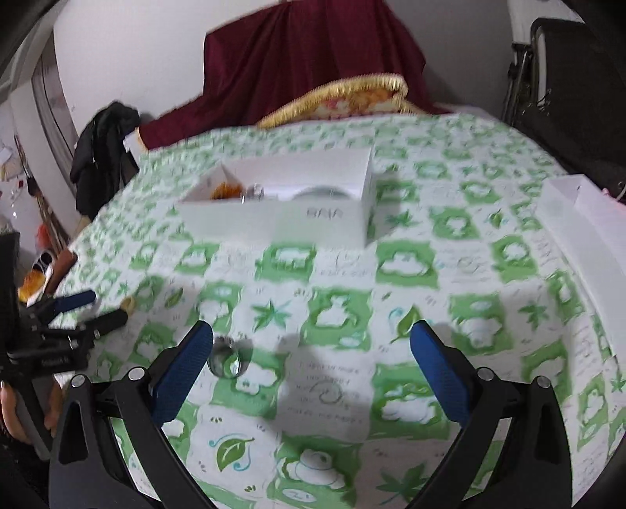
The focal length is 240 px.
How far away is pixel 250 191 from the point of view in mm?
259

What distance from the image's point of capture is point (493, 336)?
0.11m

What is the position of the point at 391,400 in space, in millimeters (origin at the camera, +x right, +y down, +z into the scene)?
(42, 74, 103)

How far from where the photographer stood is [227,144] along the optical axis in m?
0.47

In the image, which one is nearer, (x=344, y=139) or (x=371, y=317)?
(x=371, y=317)

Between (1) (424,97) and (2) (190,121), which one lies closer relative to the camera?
(1) (424,97)

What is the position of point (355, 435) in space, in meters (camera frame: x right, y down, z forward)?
(0.022, 0.089, 0.094)

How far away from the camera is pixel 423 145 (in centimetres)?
29.5

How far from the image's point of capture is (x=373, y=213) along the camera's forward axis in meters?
0.21

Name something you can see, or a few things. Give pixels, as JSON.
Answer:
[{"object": "white box lid", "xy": [587, 235]}, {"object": "silver ring", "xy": [227, 358]}, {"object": "white jewelry box", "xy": [282, 200]}]

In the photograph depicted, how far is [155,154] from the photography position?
1.730ft

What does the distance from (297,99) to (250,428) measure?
21.39 inches

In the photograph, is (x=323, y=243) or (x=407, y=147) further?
(x=407, y=147)

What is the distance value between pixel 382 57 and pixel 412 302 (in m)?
0.46

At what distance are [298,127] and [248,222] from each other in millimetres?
334

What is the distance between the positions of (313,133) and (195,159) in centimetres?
27.5

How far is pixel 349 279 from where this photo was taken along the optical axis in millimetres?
166

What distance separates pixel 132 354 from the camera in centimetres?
14.8
